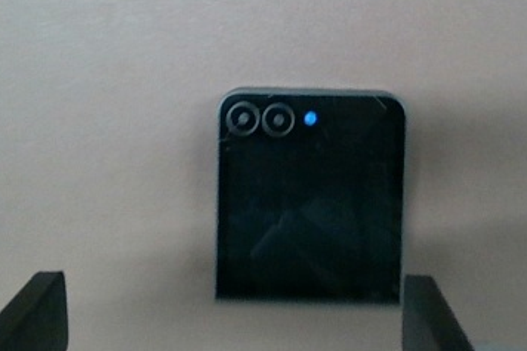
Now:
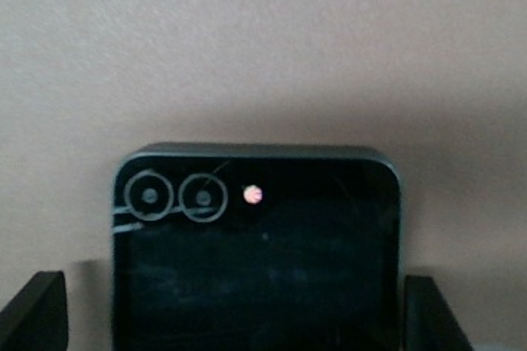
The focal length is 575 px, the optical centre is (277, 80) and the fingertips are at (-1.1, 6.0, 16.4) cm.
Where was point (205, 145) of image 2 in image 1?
[275, 88]
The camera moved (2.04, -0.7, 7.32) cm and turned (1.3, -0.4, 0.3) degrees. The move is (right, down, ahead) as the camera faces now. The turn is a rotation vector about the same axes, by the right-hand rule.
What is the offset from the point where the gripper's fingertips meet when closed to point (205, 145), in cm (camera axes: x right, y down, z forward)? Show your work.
In image 1: (275, 88)
Lens distortion: small
Corrected for the turn = (275, 88) rotated by (-1.3, 0.4, -0.3) degrees = (279, 101)
Parallax in x = 279 − 205 = 74 px
Pixels from centre = 279 − 277 = 2 px
Depth = (focal length × move right − pixels from centre × move ahead) ÷ parallax = (575 × 2.04 − 2 × 7.32) ÷ 74 = (1173 − 14.64) ÷ 74 = 1158.36 ÷ 74 = 15.7 cm
Right of the camera = (x − centre x) × depth ÷ focal length = (205 − 277) × 15.7 ÷ 575 = -2.0 cm
Down from the camera = (y − centre y) × depth ÷ focal length = (145 − 80) × 15.7 ÷ 575 = 1.8 cm
From the fingertips = (right, down, depth) − fingertips = (-2.0, 1.8, 15.7) − (-1.1, 6.0, 16.4) = (-0.9, -4.2, -0.7) cm
If I closed now, would that point be between the fingertips? no
